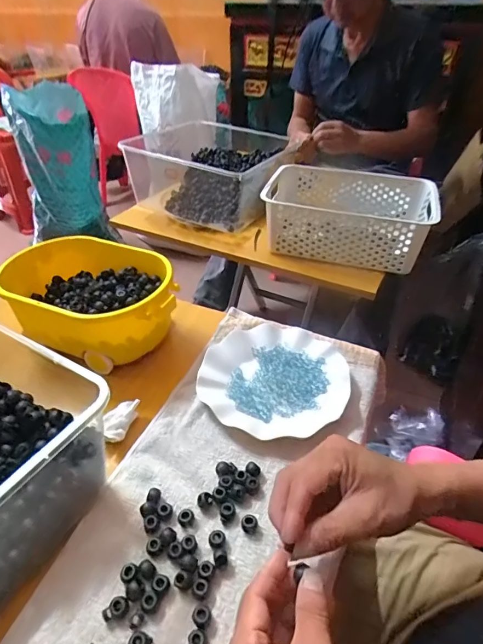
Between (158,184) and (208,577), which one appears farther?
(158,184)

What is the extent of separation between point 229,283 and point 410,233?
648 millimetres

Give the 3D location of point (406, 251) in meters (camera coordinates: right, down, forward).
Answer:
(0.288, -0.124, 0.706)

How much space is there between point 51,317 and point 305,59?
44.39 inches

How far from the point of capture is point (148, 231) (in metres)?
0.879

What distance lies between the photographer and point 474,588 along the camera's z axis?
378 mm

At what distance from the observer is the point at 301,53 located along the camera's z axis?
1186 millimetres

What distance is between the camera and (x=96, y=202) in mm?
1515

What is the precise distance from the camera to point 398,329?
4.125 feet

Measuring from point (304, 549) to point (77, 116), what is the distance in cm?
141.8

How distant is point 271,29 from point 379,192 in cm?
115.0

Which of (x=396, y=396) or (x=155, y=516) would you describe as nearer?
(x=155, y=516)

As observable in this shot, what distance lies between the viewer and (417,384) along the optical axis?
3.895 feet

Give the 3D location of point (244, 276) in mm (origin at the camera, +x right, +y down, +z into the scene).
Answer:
(9, -136, 1217)

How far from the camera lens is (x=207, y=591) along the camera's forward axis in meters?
0.344

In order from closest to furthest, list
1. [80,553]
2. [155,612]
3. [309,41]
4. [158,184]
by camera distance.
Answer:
[155,612]
[80,553]
[309,41]
[158,184]

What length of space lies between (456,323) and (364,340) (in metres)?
0.290

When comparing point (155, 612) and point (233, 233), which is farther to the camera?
point (233, 233)

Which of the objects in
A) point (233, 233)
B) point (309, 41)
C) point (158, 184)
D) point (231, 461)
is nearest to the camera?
point (231, 461)

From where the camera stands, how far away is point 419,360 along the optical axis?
4.043 ft

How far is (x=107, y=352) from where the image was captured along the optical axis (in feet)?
1.686

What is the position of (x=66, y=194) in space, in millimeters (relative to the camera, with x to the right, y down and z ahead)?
(-626, -456, 1451)

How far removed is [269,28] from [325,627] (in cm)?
187.1
